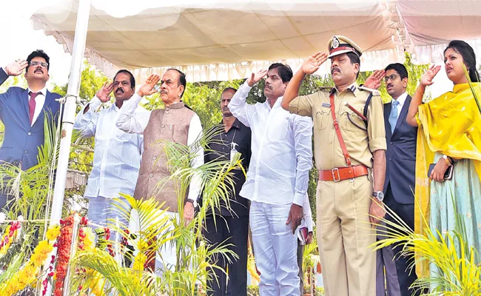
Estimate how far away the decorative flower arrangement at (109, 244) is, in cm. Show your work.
Edges: (107, 227), (111, 255)
Physical span: about 18.2 cm
Span in the image = sqrt((111 - 107)^2 + (255 - 227)^2) = 28 px
Focal length: about 550 px
Distance from the camera = focal length * physical span / span in the image = 550 * 18.2 / 28 = 357.5 cm
